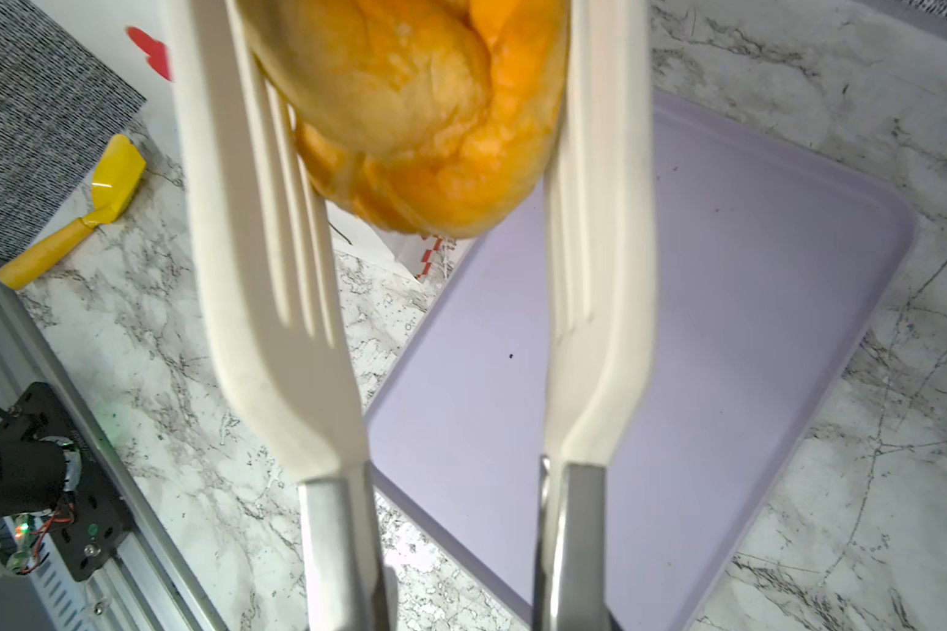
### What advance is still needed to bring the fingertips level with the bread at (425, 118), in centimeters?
1.7

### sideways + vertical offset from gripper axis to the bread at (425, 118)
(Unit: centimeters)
0.8 to the left and 9.0 up

